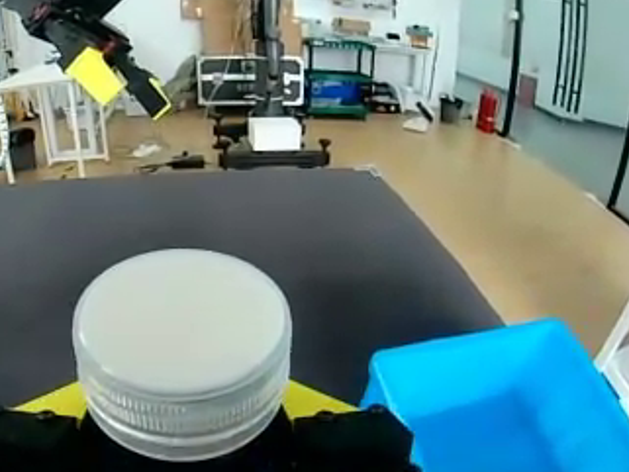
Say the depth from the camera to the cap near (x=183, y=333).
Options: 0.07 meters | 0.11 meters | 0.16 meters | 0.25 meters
0.07 meters
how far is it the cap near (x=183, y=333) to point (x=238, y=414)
0.02 meters
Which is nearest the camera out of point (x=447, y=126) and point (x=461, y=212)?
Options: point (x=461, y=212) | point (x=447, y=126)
point (x=461, y=212)
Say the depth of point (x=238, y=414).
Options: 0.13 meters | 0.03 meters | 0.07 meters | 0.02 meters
0.07 meters
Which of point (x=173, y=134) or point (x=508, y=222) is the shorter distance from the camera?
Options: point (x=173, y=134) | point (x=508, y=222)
point (x=508, y=222)
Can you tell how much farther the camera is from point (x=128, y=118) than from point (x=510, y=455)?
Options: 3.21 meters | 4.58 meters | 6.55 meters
3.21 meters
